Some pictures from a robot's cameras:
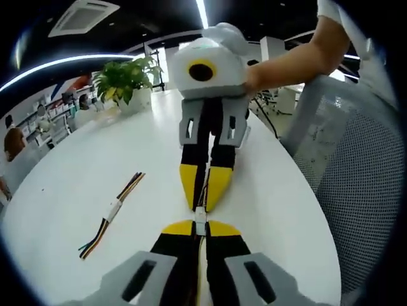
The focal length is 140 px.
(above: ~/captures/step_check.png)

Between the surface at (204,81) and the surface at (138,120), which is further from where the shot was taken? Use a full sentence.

Of the surface at (138,120) and the surface at (204,81), the more remote from the camera is the surface at (138,120).

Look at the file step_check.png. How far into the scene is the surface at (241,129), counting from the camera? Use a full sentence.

Relative to the camera, the surface at (241,129) sits at a depth of 13.3 centimeters.

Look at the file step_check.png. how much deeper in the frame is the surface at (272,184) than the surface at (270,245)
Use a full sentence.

Along the viewing axis, the surface at (272,184) lies beyond the surface at (270,245) by 6.3 centimeters.

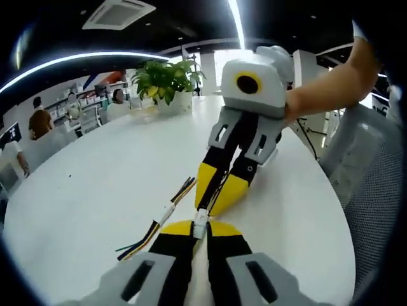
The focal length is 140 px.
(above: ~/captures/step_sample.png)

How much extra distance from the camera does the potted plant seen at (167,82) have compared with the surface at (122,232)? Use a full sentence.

Measured from the camera, the potted plant seen at (167,82) sits behind the surface at (122,232) by 41.5 centimeters.

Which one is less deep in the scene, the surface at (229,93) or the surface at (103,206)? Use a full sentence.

Between the surface at (229,93) and the surface at (103,206), the lens is nearest to the surface at (229,93).

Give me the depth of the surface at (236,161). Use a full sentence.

The camera sees the surface at (236,161) at a depth of 13.4 centimeters.

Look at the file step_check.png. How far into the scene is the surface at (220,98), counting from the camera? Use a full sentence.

From the lens, the surface at (220,98) is about 14.7 centimeters away.

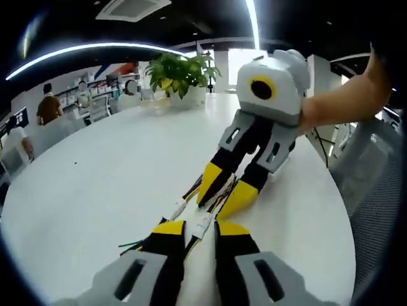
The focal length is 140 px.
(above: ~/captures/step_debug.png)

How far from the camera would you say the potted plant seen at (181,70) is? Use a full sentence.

The estimated depth of the potted plant seen at (181,70) from the camera is 52.3 centimeters.

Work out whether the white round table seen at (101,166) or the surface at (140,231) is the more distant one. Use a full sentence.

When the white round table seen at (101,166) and the surface at (140,231) are compared by camera distance, the farther is the white round table seen at (101,166).

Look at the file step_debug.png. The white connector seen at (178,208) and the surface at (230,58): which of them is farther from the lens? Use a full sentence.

Comparing the surface at (230,58) and the white connector seen at (178,208), the more distant object is the surface at (230,58).

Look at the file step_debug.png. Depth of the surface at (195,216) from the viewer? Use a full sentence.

Along the camera's viewing axis, the surface at (195,216) is 14.3 centimeters out.

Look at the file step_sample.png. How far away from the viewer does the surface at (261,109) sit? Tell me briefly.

The surface at (261,109) is at a depth of 13.7 centimeters.

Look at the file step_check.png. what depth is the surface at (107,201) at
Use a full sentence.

Measured from the camera, the surface at (107,201) is 15.1 centimeters away.

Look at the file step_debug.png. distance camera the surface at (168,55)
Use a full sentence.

Measured from the camera, the surface at (168,55) is 52.2 centimeters away.

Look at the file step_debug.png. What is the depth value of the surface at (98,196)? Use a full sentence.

The camera is separated from the surface at (98,196) by 16.1 centimeters.

